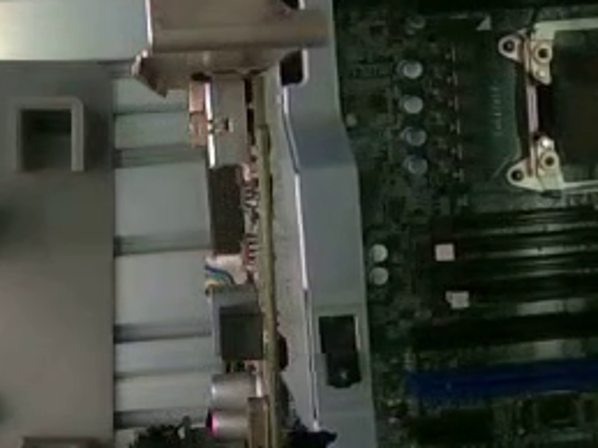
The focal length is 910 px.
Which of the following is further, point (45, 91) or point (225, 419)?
point (45, 91)

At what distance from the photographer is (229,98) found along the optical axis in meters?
0.147

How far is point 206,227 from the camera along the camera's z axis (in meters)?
0.410

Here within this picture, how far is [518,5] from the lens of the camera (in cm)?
40.3

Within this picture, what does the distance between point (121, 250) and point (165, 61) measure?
28.0cm

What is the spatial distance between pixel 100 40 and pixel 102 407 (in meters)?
0.165

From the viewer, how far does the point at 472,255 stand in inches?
16.00

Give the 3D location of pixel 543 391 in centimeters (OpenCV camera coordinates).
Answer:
(10.6, 7.3, 41.6)

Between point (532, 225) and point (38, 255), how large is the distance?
217 mm

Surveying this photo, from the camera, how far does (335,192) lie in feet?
0.809

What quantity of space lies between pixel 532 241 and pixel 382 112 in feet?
0.284

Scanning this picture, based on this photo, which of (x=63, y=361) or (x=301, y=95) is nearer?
(x=301, y=95)

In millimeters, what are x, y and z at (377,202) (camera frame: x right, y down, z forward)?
(33, -10, 401)

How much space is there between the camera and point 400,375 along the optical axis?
1.338ft

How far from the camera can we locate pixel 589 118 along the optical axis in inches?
16.15

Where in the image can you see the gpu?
(238, 234)

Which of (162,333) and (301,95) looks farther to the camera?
(162,333)

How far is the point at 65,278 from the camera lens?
398 mm
